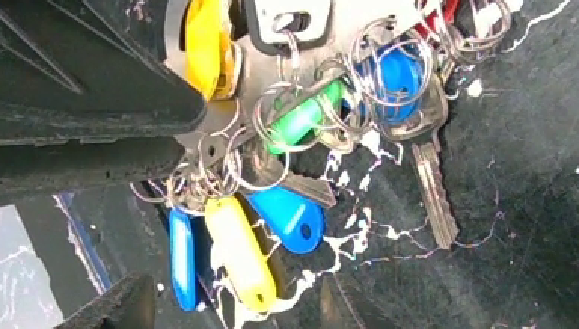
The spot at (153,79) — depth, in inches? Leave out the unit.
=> 7.4
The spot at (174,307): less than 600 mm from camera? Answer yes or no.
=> yes
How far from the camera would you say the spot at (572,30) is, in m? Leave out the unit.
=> 0.161
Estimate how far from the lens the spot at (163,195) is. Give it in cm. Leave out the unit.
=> 28.5
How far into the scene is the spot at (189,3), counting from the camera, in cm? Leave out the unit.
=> 25.2
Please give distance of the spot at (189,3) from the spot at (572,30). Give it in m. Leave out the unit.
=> 0.143
